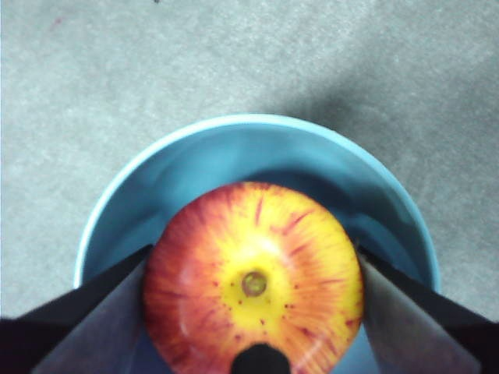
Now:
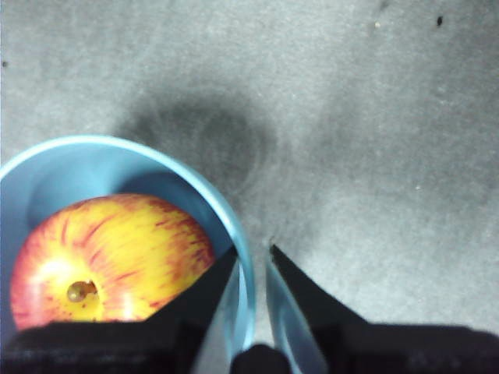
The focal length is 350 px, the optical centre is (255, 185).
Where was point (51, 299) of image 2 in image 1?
[216, 285]
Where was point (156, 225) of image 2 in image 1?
[345, 234]
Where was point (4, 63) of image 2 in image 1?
out of view
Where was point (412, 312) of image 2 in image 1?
out of view
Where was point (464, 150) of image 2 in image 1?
out of view
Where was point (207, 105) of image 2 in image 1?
[369, 120]
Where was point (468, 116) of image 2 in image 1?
out of view
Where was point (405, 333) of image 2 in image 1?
on the gripper
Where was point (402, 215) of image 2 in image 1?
out of view
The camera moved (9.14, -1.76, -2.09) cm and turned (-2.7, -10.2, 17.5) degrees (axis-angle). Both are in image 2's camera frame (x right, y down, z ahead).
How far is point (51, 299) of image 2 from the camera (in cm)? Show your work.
In image 1: (216, 285)
Lens distortion: small
Corrected for the turn = (216, 285) rotated by (2.7, 10.2, -17.5) degrees = (307, 265)
Shift in x = 307 - 51 = 256 px
Pixels from centre = 307 - 255 = 52 px
Depth = (focal length × move right - pixels from centre × move ahead) / shift = (350 × 9.14 - 52 × (-2.09)) / 256 = (3199 - (-108.68)) / 256 = 3307.68 / 256 = 12.9 cm
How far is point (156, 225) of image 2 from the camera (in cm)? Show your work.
In image 1: (345, 234)
Lens distortion: small
Corrected for the turn = (345, 234) rotated by (2.7, 10.2, -17.5) degrees = (423, 179)
Shift in x = 423 - 156 = 267 px
Pixels from centre = 423 - 255 = 168 px
Depth = (focal length × move right - pixels from centre × move ahead) / shift = (350 × 9.14 - 168 × (-2.09)) / 267 = (3199 - (-351.12)) / 267 = 3550.12 / 267 = 13.3 cm
